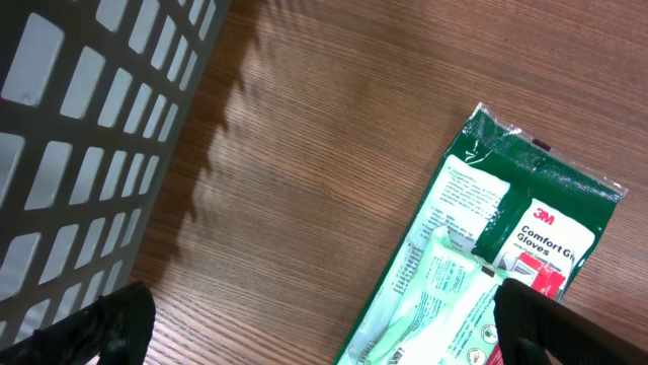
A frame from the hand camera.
What depth would a depth sensor at the camera report for the packet at (520,202)? Measure in centimetres. Tell me briefly.
Answer:
25.2 centimeters, roughly.
From the wrist camera, does the packet at (520,202) show up left or right of the gripper? Tell me briefly.
Answer:
Hmm, right.
